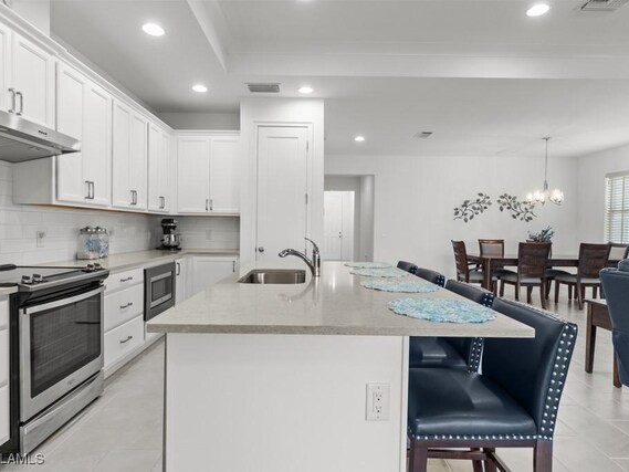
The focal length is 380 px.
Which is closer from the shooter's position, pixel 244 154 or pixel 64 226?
pixel 64 226

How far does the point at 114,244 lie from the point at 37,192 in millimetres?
1457

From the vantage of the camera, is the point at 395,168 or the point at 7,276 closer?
the point at 7,276

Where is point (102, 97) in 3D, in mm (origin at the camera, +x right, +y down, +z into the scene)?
(-1711, -1116, 3099)

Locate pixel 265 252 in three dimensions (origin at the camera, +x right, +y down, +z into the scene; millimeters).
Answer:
(-544, 186, 4283)

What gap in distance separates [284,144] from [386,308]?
323 cm

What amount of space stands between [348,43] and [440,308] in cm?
306

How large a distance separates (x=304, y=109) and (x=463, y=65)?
1.71 m

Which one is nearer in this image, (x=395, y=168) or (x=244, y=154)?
(x=244, y=154)

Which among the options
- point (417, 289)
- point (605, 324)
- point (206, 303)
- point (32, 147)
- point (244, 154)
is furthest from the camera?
point (244, 154)

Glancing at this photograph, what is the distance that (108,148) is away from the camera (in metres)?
3.24

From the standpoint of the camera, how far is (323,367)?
1256 mm

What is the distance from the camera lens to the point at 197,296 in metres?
1.58

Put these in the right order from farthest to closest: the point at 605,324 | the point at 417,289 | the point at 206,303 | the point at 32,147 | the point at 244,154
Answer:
the point at 244,154 > the point at 605,324 > the point at 32,147 > the point at 417,289 > the point at 206,303

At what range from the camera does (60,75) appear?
8.37ft

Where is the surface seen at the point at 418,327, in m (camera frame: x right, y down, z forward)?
(0.31, 0.27, 1.13)

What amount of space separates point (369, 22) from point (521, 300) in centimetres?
531

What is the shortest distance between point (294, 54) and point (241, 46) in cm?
51

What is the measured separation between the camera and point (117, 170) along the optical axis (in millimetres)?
3395

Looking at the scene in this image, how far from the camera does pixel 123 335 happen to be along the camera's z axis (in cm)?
300

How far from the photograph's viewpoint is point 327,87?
4033 millimetres

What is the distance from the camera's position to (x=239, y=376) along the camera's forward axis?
1249mm

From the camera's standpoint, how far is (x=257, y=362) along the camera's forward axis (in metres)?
1.25
